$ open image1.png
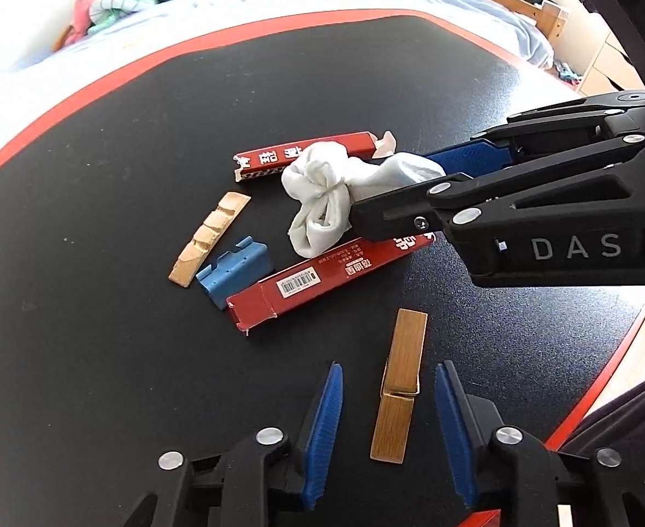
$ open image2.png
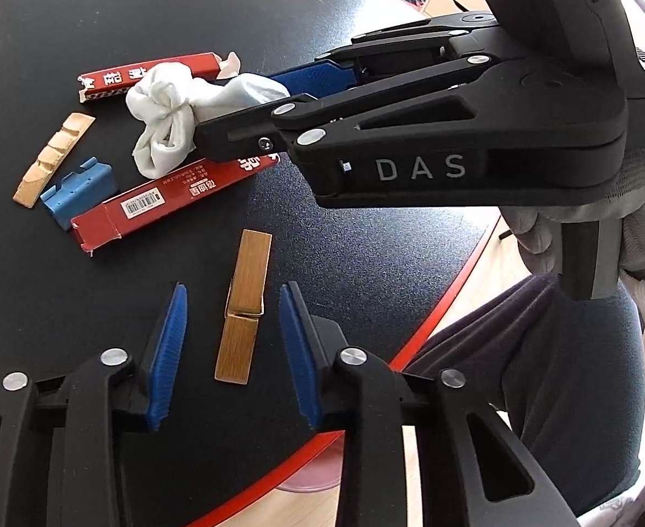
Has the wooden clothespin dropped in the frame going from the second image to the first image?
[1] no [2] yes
2
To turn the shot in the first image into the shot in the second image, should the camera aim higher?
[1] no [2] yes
1
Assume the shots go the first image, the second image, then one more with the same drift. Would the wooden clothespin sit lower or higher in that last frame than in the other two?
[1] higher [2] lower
1
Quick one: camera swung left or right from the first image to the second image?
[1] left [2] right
2
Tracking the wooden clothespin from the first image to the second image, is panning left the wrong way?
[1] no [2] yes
1
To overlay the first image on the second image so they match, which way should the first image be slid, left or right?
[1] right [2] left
2
